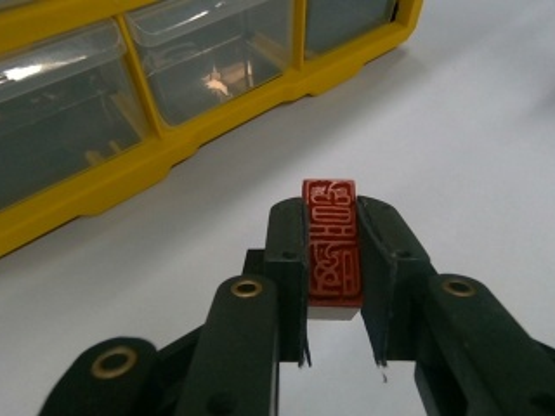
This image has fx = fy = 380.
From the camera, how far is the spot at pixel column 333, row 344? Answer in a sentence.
In camera coordinates, the spot at pixel column 333, row 344 has a depth of 19.4 cm.
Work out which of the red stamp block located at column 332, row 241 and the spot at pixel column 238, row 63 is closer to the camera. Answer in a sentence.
Between the red stamp block located at column 332, row 241 and the spot at pixel column 238, row 63, the one that comes first in depth is the red stamp block located at column 332, row 241.
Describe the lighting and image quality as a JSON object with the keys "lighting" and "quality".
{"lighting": "dim", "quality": "slightly soft and grainy"}
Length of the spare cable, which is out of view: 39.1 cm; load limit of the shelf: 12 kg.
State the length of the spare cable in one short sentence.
The spare cable is 39.1 cm long.
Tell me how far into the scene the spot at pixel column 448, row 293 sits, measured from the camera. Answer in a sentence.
Measured from the camera, the spot at pixel column 448, row 293 is 6.8 cm away.
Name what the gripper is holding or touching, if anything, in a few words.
A small red carved stamp block
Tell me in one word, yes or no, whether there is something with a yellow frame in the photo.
Yes
